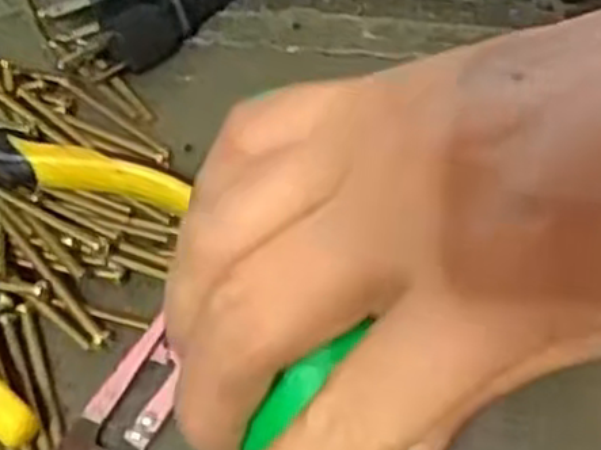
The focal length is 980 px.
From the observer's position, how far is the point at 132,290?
31.0 centimetres

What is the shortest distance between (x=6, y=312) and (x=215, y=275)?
0.461 feet

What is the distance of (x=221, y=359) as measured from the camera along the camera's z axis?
0.591 feet

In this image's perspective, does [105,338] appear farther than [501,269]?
Yes

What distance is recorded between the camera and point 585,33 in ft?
0.618

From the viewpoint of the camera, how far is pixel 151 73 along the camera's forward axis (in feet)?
1.242

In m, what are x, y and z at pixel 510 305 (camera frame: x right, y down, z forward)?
(0.035, 0.013, 0.161)

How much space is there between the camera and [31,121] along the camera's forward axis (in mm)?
344

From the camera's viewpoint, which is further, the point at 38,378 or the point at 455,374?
the point at 38,378

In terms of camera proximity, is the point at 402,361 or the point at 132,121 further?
the point at 132,121

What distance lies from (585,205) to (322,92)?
0.195ft

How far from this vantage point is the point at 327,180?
0.590 ft

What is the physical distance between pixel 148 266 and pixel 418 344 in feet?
0.538

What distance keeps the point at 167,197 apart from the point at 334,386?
155 mm

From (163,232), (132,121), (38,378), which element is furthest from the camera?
(132,121)

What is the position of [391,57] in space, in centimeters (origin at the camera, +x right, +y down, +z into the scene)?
(3.6, -6.6, 38.2)

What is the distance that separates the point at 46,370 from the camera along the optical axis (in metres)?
0.291

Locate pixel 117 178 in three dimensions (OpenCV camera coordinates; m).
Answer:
(-0.059, -0.015, 0.317)

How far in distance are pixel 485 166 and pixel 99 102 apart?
232mm

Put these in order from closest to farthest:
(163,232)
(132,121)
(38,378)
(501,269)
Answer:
(501,269)
(38,378)
(163,232)
(132,121)

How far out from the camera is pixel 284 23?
0.397 meters

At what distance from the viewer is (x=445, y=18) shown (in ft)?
1.305
